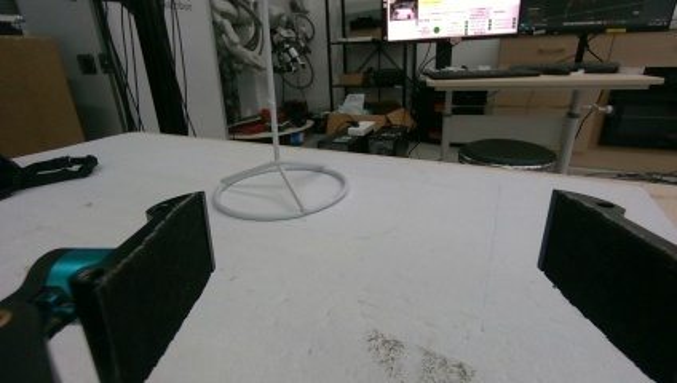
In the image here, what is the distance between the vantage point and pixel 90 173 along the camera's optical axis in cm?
43.6

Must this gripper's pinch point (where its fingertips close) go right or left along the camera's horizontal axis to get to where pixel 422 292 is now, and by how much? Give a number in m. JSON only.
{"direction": "right", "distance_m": 0.041}

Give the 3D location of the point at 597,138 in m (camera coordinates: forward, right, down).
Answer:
(2.144, 1.619, -0.330)

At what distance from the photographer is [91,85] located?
1.540 meters

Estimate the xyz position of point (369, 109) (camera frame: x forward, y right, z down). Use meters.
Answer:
(2.801, 0.255, -0.659)

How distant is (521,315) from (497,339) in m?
0.024

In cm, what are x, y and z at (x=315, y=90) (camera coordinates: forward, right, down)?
(339.5, -22.1, -98.7)

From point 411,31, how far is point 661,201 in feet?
4.972

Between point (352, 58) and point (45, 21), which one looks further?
point (352, 58)

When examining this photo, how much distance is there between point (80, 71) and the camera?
1.533 metres

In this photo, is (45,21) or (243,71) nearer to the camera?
(45,21)

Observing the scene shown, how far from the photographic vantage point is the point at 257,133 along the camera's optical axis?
2552 mm

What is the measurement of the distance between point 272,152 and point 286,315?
13.29 inches

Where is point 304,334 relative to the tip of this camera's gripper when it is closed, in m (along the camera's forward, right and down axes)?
(0.065, -0.026, 0.067)

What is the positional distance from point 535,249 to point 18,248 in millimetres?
390

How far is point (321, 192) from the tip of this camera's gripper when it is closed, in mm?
240

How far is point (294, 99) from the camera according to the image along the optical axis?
11.485ft

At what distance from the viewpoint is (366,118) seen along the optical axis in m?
2.428

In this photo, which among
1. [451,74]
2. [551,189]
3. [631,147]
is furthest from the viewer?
[631,147]

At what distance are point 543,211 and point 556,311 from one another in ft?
0.438

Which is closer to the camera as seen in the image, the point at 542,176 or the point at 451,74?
the point at 542,176

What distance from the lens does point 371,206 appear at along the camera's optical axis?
31.7 centimetres

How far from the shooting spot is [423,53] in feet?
9.837

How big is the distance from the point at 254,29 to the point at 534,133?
6.922 feet

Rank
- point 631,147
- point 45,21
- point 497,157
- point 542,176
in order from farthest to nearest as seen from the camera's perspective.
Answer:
point 631,147, point 45,21, point 497,157, point 542,176

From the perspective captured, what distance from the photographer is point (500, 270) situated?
8.68 inches

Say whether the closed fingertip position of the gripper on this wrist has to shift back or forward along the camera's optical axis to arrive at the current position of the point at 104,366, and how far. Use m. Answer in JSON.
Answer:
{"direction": "back", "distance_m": 0.057}
